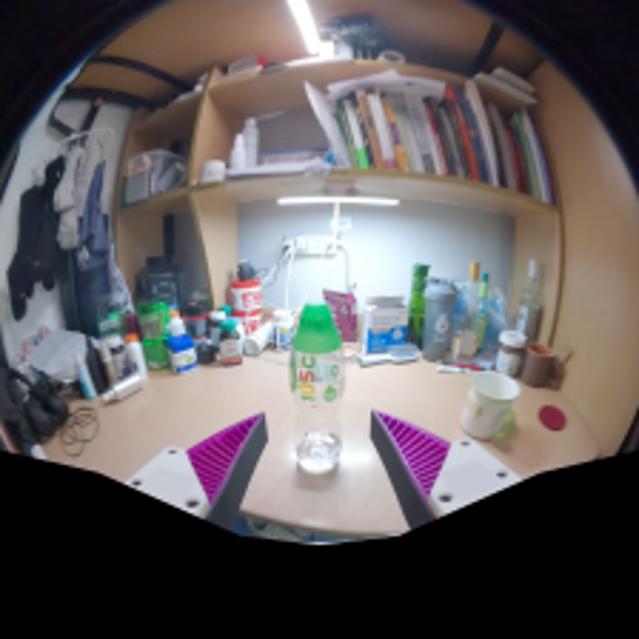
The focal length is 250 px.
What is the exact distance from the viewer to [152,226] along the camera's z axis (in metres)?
0.773

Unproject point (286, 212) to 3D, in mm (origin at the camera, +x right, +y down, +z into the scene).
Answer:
(-121, -387, 852)

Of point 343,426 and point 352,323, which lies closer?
point 343,426

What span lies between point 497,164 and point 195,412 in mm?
855

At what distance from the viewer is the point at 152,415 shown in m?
0.376

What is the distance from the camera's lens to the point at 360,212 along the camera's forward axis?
0.824 metres

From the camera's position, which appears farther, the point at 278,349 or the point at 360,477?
the point at 278,349

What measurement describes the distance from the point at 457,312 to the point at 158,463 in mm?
687

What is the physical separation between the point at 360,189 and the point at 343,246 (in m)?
0.300

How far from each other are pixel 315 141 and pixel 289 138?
96mm

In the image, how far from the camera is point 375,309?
647mm

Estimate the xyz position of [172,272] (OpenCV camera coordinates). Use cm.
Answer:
(-48.6, -15.2, 71.1)

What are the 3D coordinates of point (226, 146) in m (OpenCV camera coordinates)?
(-0.297, -0.548, 0.614)

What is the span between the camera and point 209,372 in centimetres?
56.4

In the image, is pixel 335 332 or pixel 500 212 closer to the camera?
pixel 335 332

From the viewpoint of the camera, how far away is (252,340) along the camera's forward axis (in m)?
0.648

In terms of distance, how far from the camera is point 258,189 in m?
0.577

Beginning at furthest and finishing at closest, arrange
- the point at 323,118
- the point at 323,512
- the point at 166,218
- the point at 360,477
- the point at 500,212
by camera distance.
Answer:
1. the point at 166,218
2. the point at 500,212
3. the point at 323,118
4. the point at 360,477
5. the point at 323,512

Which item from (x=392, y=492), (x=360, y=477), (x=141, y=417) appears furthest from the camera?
(x=141, y=417)

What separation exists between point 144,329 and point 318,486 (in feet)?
1.729

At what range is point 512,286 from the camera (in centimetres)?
69.2

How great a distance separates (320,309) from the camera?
0.258 metres

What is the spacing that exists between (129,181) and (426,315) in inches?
39.04
